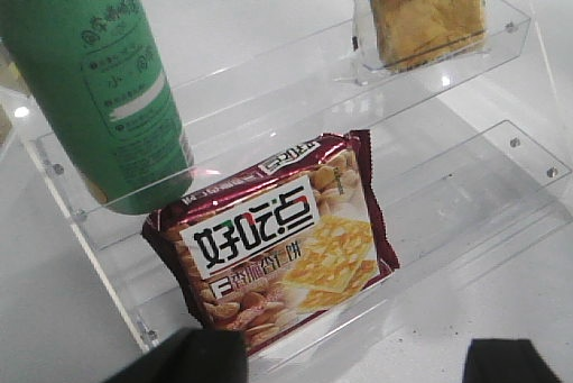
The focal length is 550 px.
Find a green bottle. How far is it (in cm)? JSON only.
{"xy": [101, 94], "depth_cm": 26.7}
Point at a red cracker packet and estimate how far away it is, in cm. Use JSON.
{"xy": [275, 242], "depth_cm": 33.0}
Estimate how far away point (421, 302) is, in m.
0.412
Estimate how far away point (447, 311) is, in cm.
40.8
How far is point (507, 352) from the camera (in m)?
0.107
